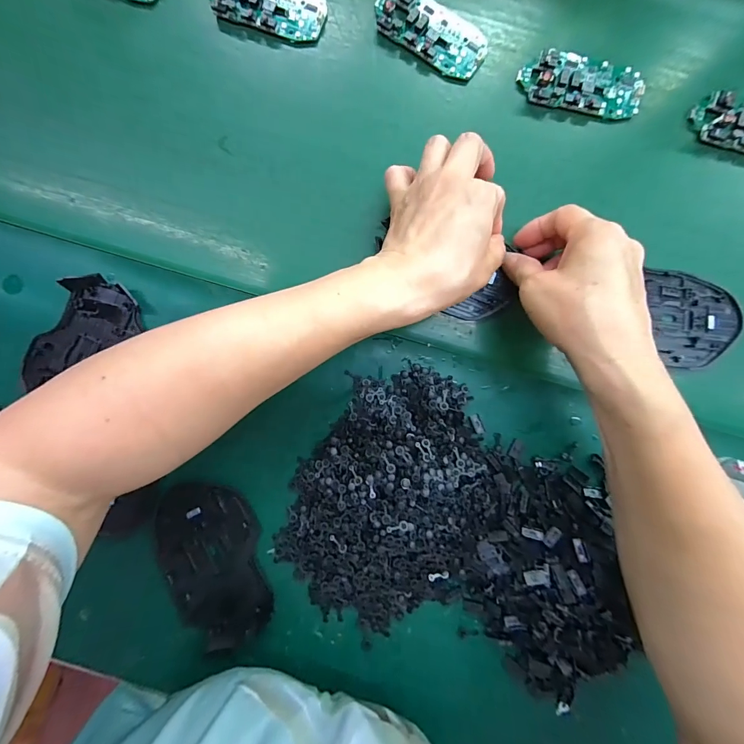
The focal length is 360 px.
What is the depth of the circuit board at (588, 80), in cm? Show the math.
Endpoints: (519, 71), (642, 99)
Actual size ≈ 10.2 cm
Size in the image = √((642 − 519)² + (99 − 71)²) = 126 px
Depth = focal length × actual size / size in the image = 360 × 10.2 / 126 = 29.1 cm
